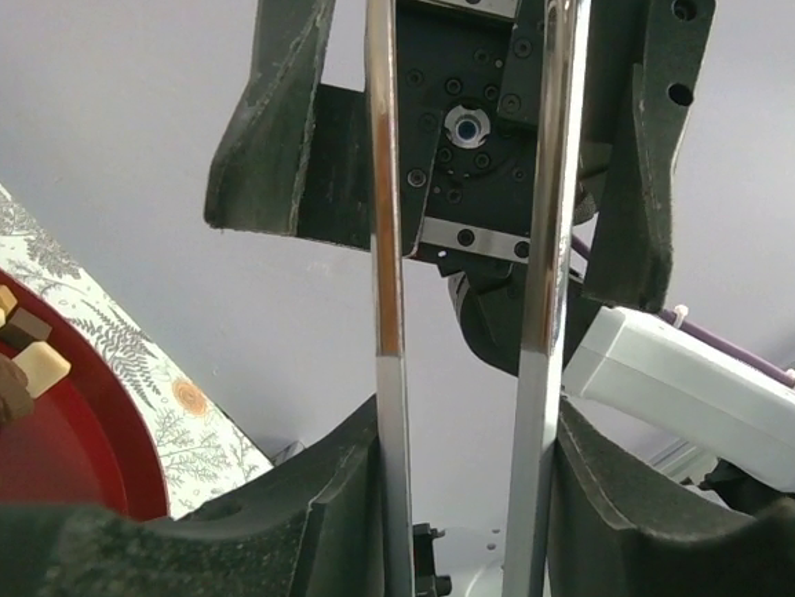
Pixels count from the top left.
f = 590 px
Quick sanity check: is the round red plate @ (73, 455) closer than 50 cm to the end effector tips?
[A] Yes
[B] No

A

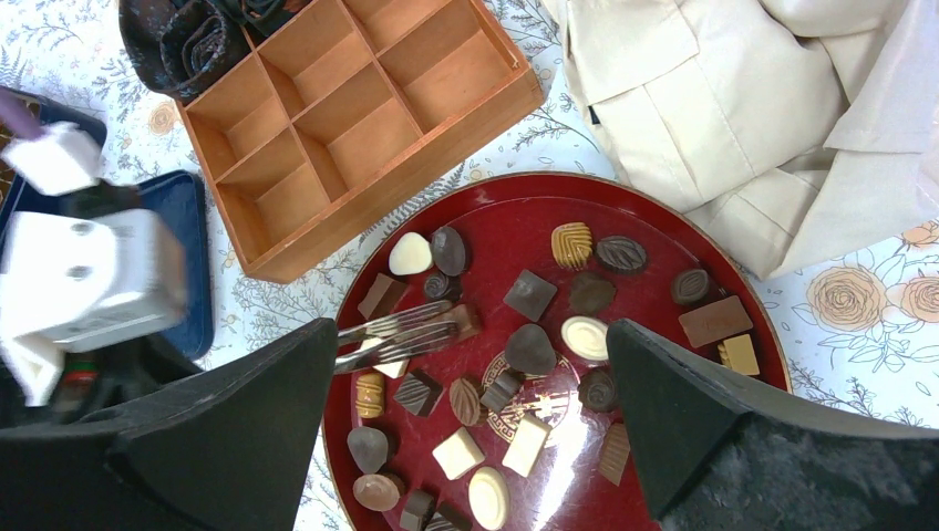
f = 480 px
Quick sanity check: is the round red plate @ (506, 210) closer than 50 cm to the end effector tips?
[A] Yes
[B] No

A

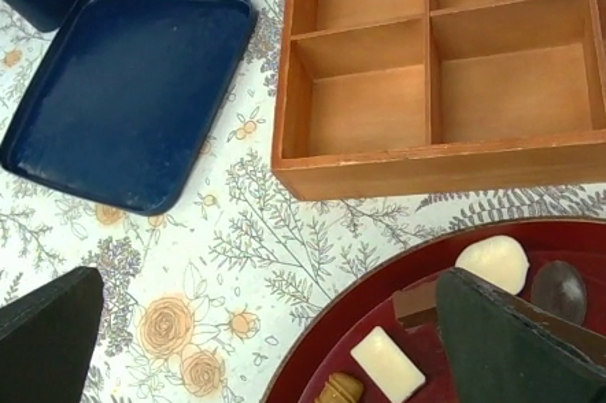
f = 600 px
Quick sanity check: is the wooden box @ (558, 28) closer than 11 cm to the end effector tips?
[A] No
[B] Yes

A

